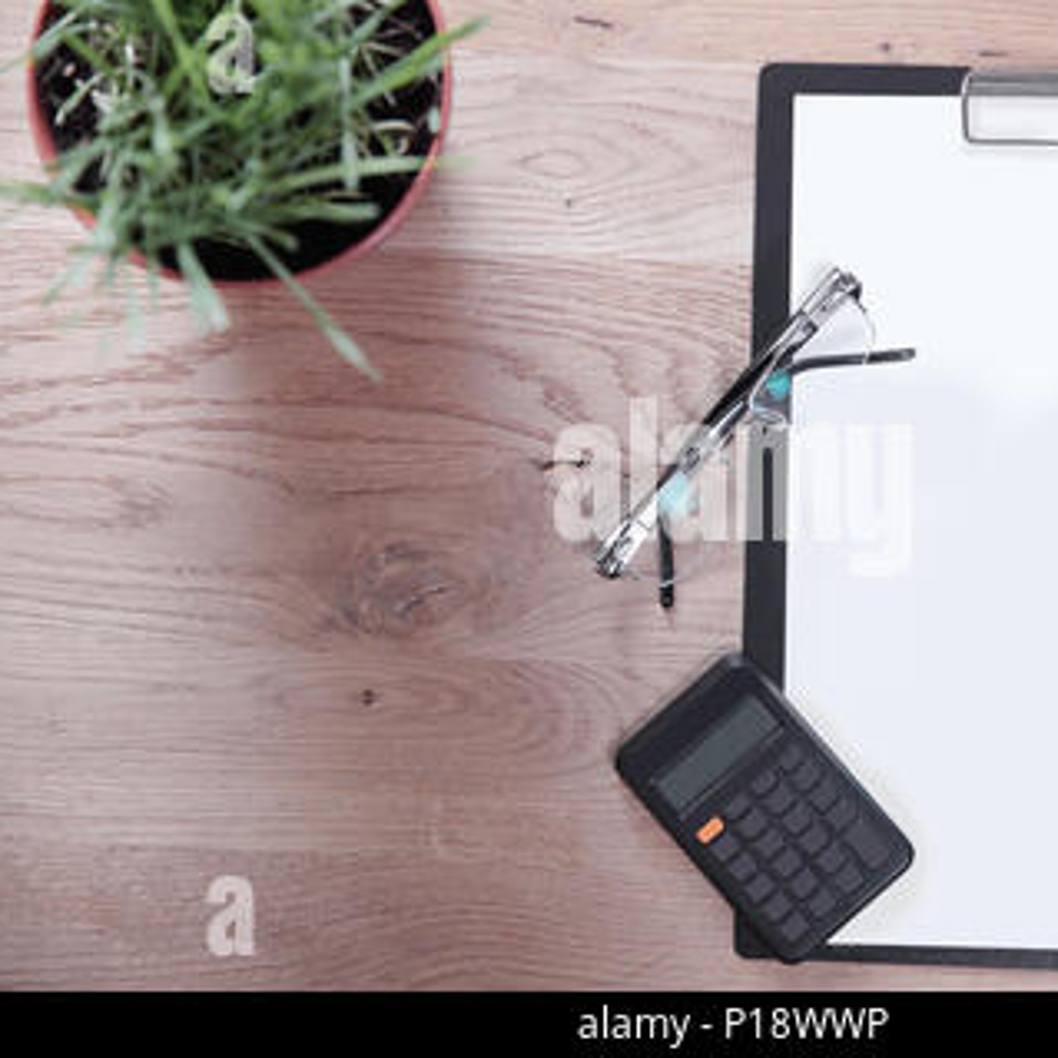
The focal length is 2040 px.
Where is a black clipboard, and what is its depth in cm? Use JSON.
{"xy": [774, 316], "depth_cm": 69.9}
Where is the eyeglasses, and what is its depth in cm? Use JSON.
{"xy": [714, 436], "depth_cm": 69.6}
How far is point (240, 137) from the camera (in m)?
0.582
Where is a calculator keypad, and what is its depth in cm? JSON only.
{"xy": [797, 844], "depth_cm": 70.6}
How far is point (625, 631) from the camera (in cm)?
71.1
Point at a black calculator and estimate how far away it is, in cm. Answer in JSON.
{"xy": [764, 807], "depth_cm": 70.8}
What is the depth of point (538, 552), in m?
0.710
